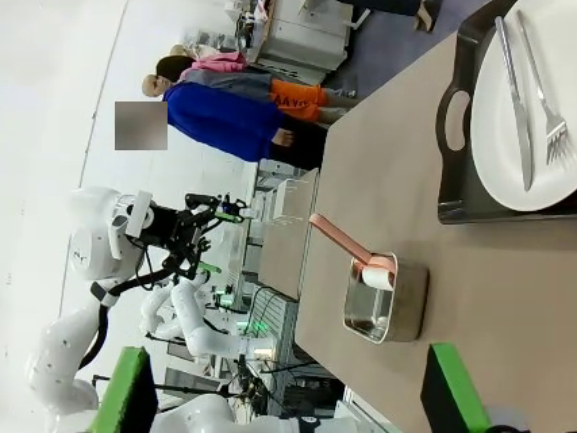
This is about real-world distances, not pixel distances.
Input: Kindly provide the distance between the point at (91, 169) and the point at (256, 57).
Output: About 1.95 meters.
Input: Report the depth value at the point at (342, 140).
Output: About 1.18 meters.
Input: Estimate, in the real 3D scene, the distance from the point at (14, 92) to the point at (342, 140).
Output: About 4.42 meters.
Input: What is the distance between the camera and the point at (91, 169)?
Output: About 4.55 meters.
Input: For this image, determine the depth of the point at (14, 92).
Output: About 4.33 meters.
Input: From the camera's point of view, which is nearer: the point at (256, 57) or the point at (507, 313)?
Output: The point at (507, 313).
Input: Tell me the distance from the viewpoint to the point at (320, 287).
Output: About 1.13 meters.
